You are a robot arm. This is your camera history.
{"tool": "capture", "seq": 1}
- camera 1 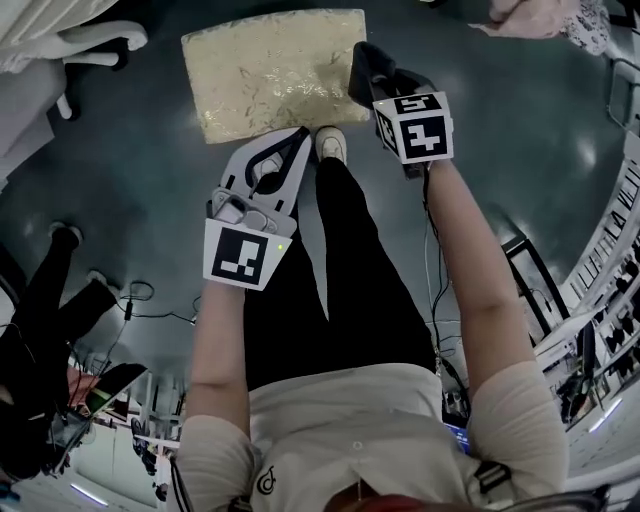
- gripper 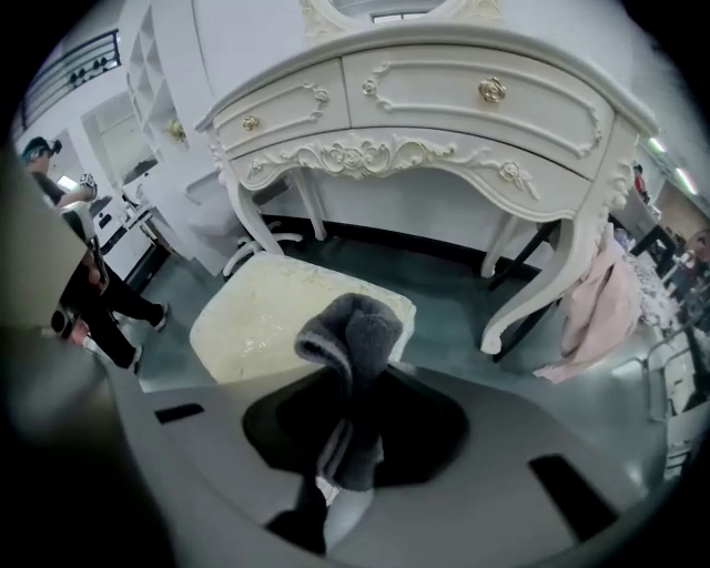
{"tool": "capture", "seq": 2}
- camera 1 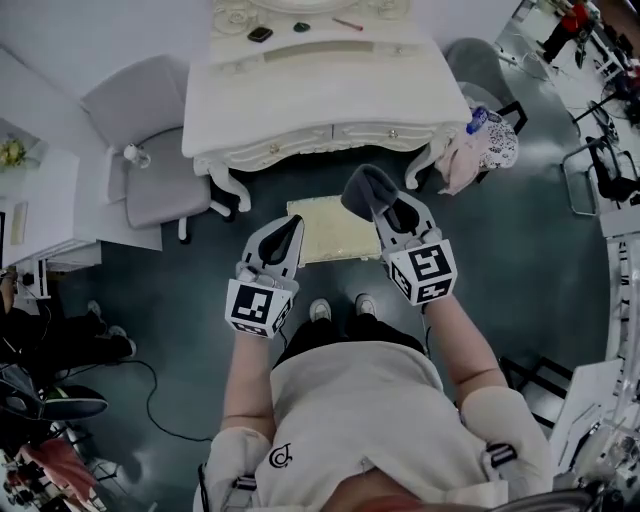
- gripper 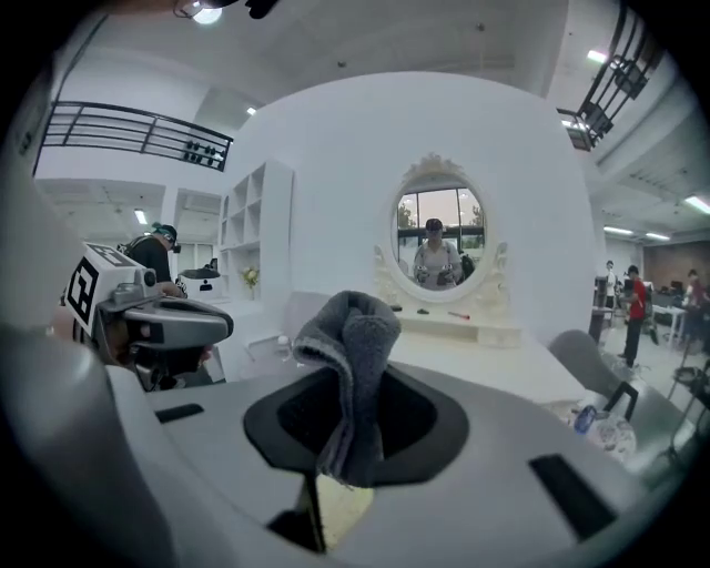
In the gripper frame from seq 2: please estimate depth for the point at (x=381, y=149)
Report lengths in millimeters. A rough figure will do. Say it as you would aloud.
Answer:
eight hundred twenty millimetres
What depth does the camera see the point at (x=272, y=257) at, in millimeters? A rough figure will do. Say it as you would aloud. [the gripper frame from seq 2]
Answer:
one thousand one hundred thirty-three millimetres
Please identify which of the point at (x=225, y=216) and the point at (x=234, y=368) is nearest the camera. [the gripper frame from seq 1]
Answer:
the point at (x=234, y=368)
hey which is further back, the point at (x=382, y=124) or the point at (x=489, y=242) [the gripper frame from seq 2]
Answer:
the point at (x=382, y=124)
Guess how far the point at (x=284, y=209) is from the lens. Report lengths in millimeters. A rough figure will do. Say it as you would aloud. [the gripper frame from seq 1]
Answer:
one thousand fifty-two millimetres
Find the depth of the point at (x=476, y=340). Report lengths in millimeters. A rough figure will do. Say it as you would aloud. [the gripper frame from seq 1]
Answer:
five hundred eighty-nine millimetres
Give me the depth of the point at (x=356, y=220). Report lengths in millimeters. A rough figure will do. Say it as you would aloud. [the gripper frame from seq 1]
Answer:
nine hundred sixteen millimetres
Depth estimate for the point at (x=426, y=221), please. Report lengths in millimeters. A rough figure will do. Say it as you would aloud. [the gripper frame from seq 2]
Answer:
seven hundred seventy-three millimetres
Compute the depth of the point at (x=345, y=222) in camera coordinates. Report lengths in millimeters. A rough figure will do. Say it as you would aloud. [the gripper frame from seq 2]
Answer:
nine hundred seventy-five millimetres
